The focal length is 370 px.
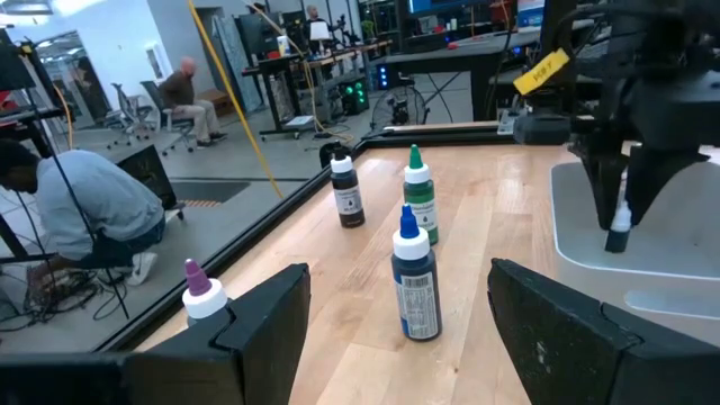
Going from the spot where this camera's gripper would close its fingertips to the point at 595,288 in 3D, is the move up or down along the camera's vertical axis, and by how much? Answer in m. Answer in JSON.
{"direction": "down", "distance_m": 0.035}

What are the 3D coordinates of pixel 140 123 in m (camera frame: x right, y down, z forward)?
(-2.711, -1.012, 4.393)

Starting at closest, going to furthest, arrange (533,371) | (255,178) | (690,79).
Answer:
(533,371)
(690,79)
(255,178)

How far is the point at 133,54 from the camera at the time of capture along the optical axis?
4.44 m

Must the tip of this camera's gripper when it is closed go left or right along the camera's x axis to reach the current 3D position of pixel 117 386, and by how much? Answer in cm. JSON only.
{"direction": "left", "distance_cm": 3.4}

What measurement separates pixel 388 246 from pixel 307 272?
1.135 ft

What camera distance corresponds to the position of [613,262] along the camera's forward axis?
0.35 metres

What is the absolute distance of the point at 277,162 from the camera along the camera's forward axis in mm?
3562

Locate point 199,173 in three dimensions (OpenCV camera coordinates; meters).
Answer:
(-1.691, -0.338, 3.758)

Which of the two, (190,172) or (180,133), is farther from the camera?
(180,133)

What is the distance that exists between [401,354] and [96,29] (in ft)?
17.79

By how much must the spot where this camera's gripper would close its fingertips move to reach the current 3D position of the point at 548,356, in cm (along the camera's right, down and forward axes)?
(3.0, 1.3, -3.2)

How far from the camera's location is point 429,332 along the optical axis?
299mm

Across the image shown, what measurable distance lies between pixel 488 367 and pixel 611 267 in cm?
17.1

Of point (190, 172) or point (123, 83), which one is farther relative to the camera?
point (123, 83)

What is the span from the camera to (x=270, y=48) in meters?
3.77

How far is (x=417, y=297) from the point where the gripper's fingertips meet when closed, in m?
0.18

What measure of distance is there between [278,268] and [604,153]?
13.95 inches

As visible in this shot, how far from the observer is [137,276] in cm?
202.0

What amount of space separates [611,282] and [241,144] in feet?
15.47

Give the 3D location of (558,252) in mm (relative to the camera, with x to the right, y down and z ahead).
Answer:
(134, 32, 248)

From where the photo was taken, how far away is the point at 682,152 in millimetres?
268

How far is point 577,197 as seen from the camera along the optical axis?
0.39 metres

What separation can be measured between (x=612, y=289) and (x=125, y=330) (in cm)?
42.4

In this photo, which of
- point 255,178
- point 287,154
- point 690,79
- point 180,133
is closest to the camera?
point 690,79

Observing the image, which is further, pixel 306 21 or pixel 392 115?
pixel 306 21

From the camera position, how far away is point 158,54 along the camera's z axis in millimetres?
4613
